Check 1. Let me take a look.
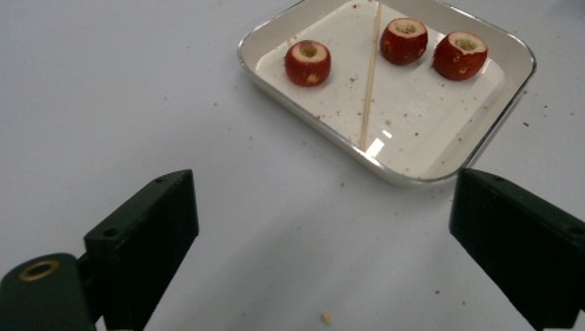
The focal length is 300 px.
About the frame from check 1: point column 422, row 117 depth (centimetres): 18.1
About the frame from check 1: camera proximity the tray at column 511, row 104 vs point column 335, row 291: point column 335, row 291
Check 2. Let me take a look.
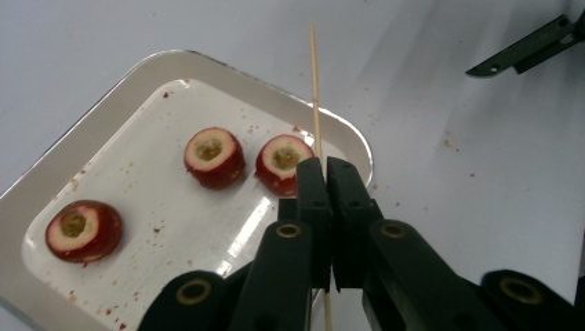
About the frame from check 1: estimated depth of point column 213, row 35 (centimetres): 22.0
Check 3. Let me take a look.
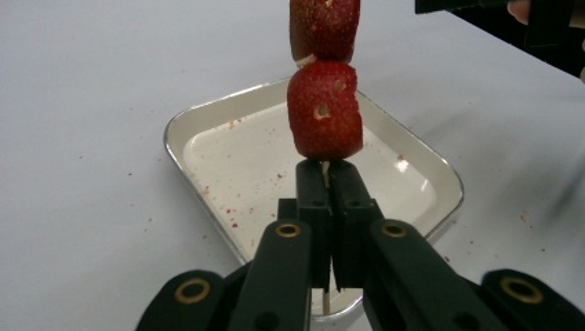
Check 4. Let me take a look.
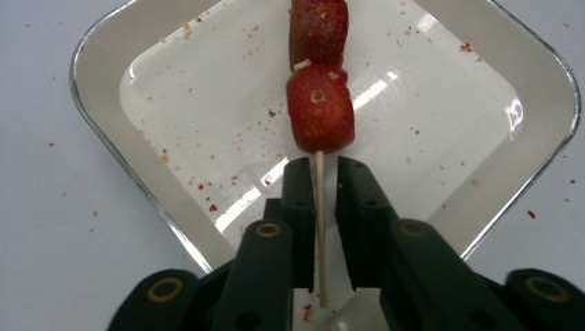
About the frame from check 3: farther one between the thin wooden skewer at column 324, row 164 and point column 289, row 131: point column 289, row 131
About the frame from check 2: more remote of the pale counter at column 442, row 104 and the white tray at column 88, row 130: pale counter
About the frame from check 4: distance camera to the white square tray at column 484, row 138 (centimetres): 12.3
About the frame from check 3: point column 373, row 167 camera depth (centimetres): 20.9
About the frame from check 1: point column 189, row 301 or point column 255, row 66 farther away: point column 255, row 66
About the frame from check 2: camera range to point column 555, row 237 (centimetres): 15.7
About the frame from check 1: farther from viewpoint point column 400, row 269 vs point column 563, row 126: point column 563, row 126
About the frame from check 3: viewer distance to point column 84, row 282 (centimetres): 13.5
